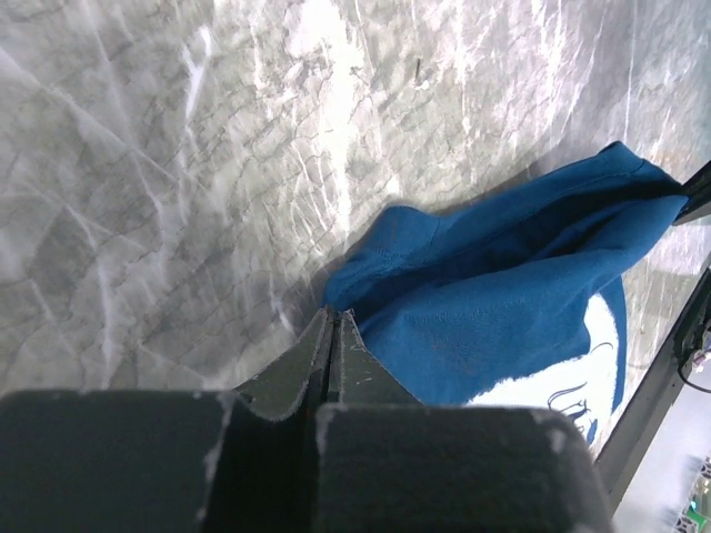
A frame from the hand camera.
**The spot at pixel (497, 401) is how far from the camera?
[1] 13.5 cm [2] 21.5 cm**
2

**Quick one: depth of the spot at pixel (276, 128)?
[1] 24.2 cm [2] 14.8 cm**
2

**I want to know how far the spot at pixel (276, 128) is from the spot at pixel (497, 401).
[1] 10.4 cm [2] 16.5 cm**
2

**Is the spot at pixel (227, 352) out past 30 cm from the camera?
[1] No [2] Yes**
1

**Pick the farther one: the spot at pixel (131, 371) or the spot at pixel (390, 203).
[1] the spot at pixel (131, 371) [2] the spot at pixel (390, 203)**
2

**In this picture, how far from the camera is the spot at pixel (134, 124)?
[1] 12.2 cm [2] 8.5 cm**
1

